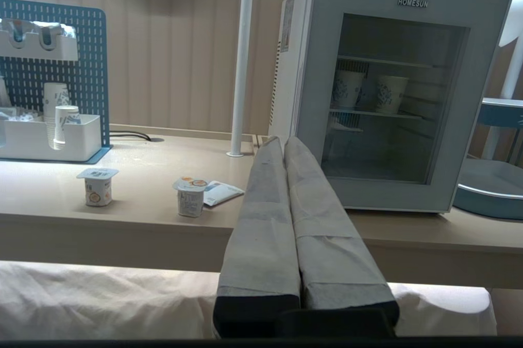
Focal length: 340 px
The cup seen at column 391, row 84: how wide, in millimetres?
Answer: 59mm.
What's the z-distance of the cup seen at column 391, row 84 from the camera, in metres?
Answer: 0.800m.
